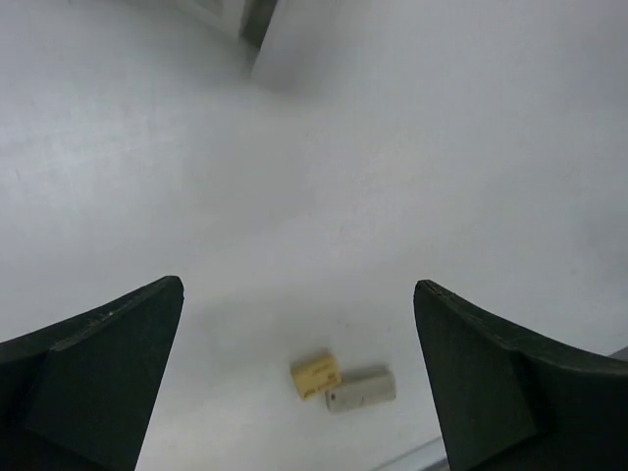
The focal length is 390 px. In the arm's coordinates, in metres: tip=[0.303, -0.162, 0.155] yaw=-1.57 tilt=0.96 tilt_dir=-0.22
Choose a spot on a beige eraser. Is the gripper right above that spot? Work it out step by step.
Beige eraser: at (315, 377)
Spot straight below the gripper: (247, 271)
Gap right in the picture ≈ 0.051 m
Gap up in the picture ≈ -0.078 m
Picture right, in the arm's axes = (cos(yaw), sin(yaw)) = (cos(-1.57), sin(-1.57)) = (0.001, -1.000)
Picture up, in the arm's axes = (-sin(yaw), cos(yaw)) = (1.000, 0.001)
Move = gap right · picture right + gap up · picture up = 0.051 · (0.001, -1.000) + (-0.078) · (1.000, 0.001) = (-0.078, -0.051) m
Target = tip + move = (0.303, -0.162) + (-0.078, -0.051) = (0.225, -0.213) m
Distance to move = √((-0.078)² + (-0.051)²) = 0.093 m
Lined up (within 0.02 m)? 0.093 ≥ 0.02, so no
